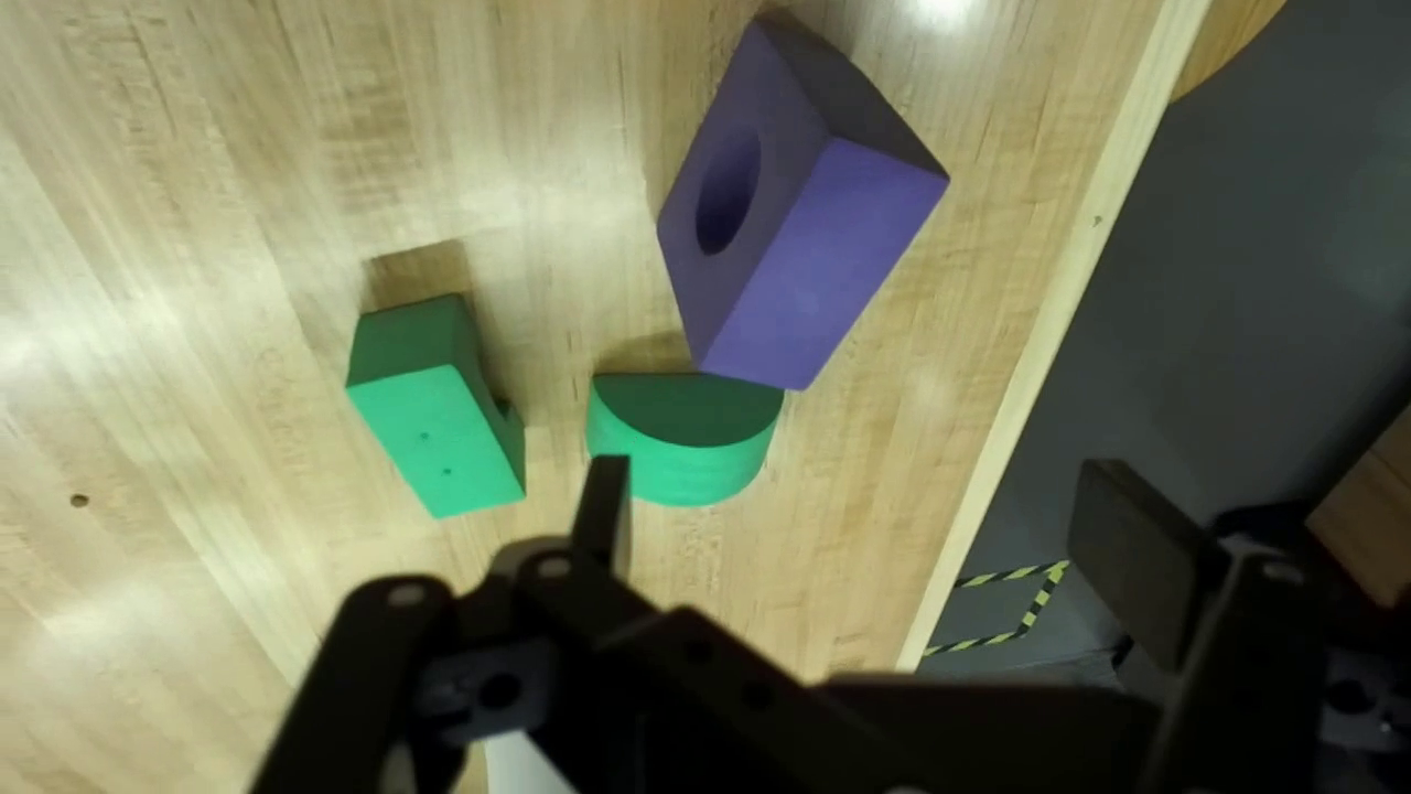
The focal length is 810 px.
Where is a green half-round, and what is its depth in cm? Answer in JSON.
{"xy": [689, 458], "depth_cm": 30.5}
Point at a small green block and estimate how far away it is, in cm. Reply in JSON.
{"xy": [442, 429], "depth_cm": 27.7}
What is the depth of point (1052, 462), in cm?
211.9
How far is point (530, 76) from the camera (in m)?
0.238
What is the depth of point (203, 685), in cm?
42.0
